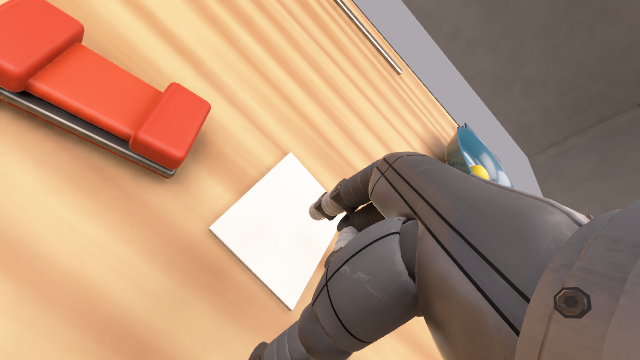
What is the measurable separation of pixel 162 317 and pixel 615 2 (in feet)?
21.839

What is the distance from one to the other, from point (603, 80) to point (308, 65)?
22.286 ft

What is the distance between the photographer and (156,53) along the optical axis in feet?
0.687

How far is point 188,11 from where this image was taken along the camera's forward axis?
25.2 cm

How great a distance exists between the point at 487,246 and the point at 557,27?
21.217ft

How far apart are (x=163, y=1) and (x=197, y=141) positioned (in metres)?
0.129

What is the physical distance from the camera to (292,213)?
21.8 centimetres

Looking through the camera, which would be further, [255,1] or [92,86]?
[255,1]

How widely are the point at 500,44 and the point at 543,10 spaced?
682mm

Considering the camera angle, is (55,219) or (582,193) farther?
(582,193)

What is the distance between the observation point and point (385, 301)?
7.4 centimetres

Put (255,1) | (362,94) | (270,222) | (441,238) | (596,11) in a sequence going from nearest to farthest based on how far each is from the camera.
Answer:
(441,238), (270,222), (255,1), (362,94), (596,11)

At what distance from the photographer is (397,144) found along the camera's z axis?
1.320 ft

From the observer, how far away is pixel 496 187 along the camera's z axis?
3.03 inches

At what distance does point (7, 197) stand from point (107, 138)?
0.044 meters

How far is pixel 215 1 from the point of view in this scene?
28.4 cm

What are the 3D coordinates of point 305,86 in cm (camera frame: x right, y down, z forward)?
(-1.5, -9.8, 31.8)

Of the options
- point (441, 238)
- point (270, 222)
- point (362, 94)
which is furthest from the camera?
point (362, 94)

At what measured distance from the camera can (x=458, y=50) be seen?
5377 millimetres

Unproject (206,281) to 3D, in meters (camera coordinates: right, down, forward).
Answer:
(-0.060, 0.053, 0.160)

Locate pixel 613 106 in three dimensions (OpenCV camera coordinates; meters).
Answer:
(5.007, -1.254, 5.205)

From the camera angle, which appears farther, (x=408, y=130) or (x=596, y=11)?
(x=596, y=11)

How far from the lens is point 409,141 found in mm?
435
